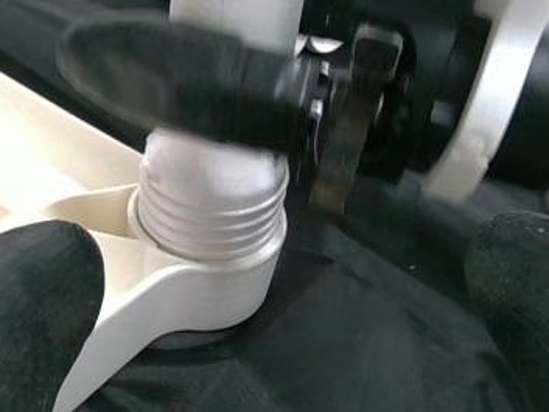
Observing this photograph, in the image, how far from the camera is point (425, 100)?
0.491 ft

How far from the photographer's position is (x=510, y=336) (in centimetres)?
9.0

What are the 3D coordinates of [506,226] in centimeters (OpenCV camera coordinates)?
(3.4, 0.3, 9.6)

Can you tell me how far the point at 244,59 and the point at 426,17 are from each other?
41 millimetres

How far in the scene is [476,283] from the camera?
0.337 feet

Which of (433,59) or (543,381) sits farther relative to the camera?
(433,59)

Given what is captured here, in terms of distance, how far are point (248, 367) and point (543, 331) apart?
0.513ft

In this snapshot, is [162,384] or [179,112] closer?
[179,112]

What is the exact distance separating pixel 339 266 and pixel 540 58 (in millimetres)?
132

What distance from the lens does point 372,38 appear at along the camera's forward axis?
0.145m

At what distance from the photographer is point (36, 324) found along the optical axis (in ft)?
0.239

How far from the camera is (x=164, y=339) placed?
0.753 ft

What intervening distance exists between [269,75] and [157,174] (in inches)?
2.48

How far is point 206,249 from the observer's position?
20.9 cm

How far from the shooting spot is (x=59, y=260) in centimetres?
8.3

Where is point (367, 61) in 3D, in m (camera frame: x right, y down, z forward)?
(0.021, -0.033, 0.146)

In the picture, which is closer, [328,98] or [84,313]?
[84,313]
